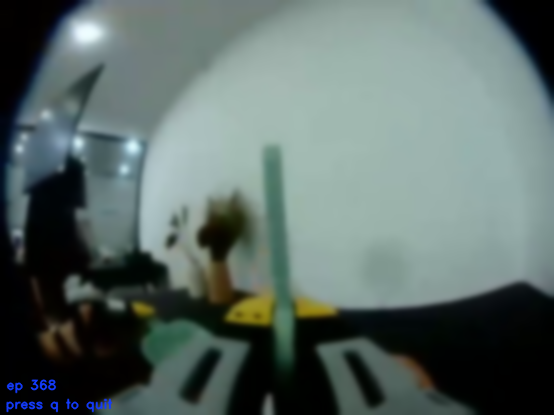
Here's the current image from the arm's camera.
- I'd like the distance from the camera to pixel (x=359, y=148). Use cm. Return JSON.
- {"result_cm": 42.1}
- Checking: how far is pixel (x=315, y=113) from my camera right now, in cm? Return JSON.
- {"result_cm": 49.6}
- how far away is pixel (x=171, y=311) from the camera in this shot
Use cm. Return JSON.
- {"result_cm": 38.7}
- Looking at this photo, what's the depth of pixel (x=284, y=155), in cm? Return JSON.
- {"result_cm": 55.1}
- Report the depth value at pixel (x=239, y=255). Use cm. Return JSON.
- {"result_cm": 64.2}
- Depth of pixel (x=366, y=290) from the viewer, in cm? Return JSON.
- {"result_cm": 38.7}
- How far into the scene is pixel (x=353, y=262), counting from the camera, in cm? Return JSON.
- {"result_cm": 41.5}
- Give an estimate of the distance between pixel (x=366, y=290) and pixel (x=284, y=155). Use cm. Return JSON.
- {"result_cm": 45.6}
